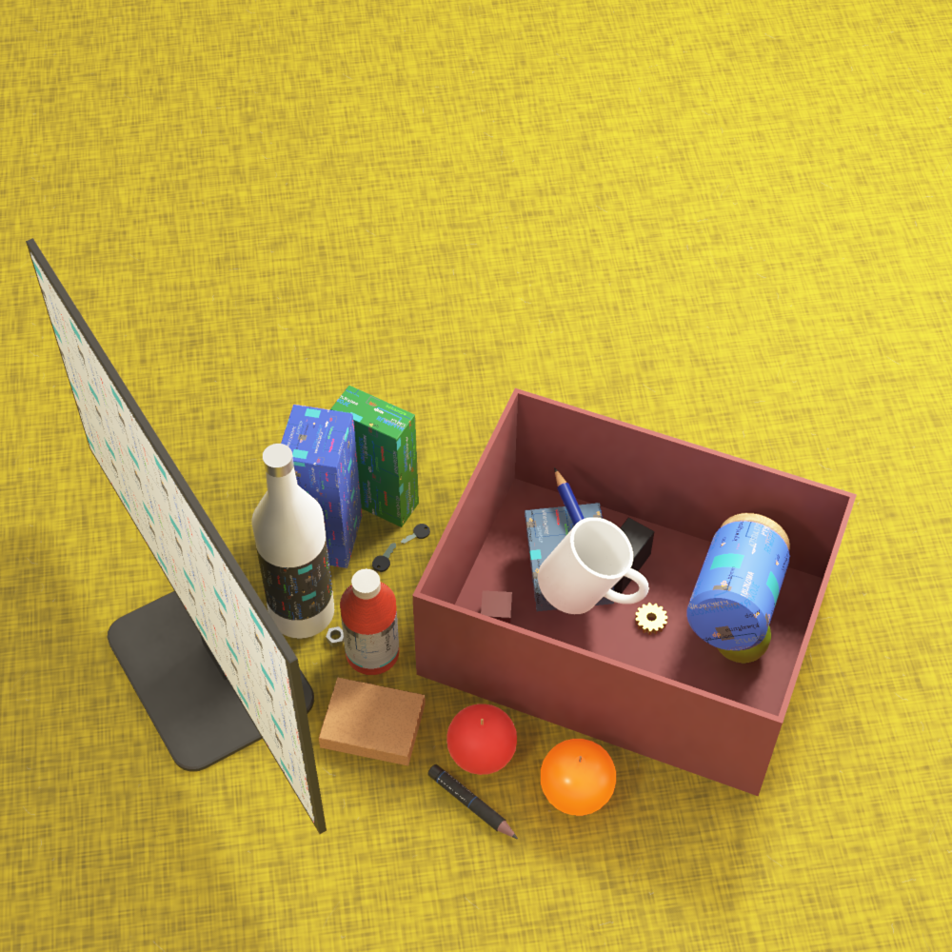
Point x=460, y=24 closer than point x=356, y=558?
No.

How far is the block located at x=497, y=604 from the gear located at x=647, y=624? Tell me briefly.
Estimated: 0.17 m.

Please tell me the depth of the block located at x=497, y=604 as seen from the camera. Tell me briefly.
I'd estimate 1.89 m.

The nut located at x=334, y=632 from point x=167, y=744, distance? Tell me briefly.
~0.23 m

